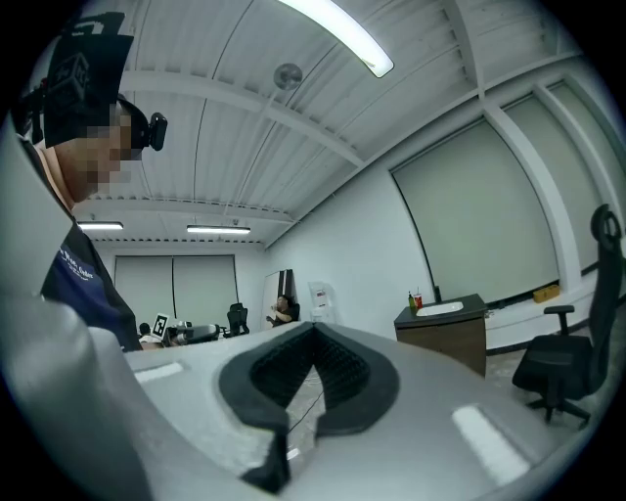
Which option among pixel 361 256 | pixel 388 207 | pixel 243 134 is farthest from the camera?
pixel 361 256

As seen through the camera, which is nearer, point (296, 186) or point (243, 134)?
point (243, 134)

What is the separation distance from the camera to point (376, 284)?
6.177ft

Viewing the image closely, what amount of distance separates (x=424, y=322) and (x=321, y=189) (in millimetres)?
2332

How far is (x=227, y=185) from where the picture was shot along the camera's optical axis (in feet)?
6.210

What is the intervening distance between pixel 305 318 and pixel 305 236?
1.785 metres

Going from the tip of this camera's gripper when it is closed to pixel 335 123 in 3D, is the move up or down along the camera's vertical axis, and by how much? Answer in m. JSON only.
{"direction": "up", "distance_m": 1.471}

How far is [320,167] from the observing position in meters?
2.021

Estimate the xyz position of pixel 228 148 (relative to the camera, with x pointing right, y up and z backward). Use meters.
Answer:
(-0.978, 1.150, -1.346)

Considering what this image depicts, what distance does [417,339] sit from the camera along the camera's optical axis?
1.010m

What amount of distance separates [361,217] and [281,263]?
2520 millimetres

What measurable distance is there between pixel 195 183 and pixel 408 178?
115.01 inches

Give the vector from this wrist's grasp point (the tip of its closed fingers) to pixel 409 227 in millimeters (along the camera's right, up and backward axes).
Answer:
(1134, 309, -1456)

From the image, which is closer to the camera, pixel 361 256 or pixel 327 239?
pixel 361 256

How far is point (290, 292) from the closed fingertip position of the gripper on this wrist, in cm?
328.2

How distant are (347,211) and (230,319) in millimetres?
3074

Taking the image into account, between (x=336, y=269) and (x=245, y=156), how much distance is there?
2.104 m

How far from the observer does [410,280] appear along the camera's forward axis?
1543 millimetres

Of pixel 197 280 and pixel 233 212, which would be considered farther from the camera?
pixel 197 280

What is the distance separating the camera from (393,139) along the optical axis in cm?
143.7

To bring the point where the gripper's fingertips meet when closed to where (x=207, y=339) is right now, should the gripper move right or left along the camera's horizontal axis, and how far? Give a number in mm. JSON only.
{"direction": "left", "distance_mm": 251}

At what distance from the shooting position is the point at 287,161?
5.877 ft

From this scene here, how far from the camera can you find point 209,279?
336.7cm

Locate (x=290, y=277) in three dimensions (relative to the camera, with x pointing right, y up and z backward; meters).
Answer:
(-0.539, -0.659, -3.358)

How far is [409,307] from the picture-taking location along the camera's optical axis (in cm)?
142.0

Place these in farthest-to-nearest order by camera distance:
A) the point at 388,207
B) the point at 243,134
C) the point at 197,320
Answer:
1. the point at 197,320
2. the point at 388,207
3. the point at 243,134

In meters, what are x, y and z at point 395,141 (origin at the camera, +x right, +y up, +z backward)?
(1.008, 1.335, -1.448)
